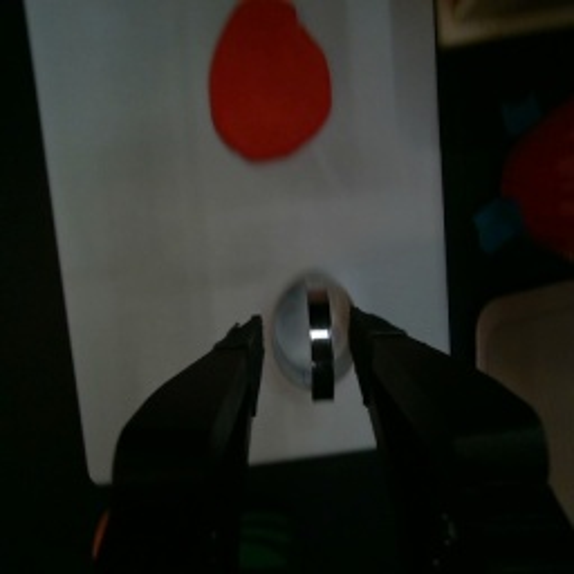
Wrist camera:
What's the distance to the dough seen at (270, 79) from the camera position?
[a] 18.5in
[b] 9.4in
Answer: [b]
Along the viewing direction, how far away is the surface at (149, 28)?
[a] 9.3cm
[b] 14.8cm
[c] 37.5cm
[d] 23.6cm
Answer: [d]
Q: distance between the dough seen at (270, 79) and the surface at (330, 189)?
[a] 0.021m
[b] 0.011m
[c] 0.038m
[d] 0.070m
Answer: [d]
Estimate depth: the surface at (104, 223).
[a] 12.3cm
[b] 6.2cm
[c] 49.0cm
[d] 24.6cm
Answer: [d]
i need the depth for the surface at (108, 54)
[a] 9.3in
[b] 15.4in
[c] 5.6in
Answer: [a]
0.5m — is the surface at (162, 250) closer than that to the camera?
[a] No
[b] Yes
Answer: [b]
